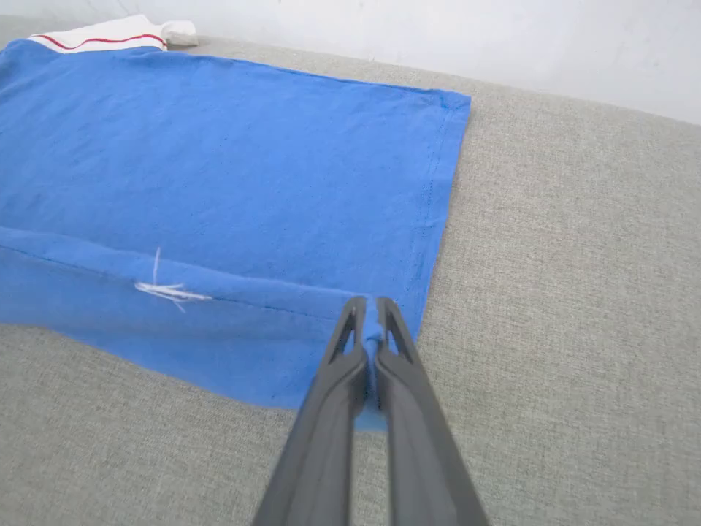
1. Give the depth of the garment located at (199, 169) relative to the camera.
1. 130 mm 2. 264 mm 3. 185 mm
2
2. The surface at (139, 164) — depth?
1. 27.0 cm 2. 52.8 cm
1
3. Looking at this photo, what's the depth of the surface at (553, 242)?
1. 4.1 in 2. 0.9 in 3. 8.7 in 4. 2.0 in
3
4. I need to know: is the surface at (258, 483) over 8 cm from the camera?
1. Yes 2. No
1
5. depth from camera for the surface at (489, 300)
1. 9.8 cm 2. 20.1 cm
2
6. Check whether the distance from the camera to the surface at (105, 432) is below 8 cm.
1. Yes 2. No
2
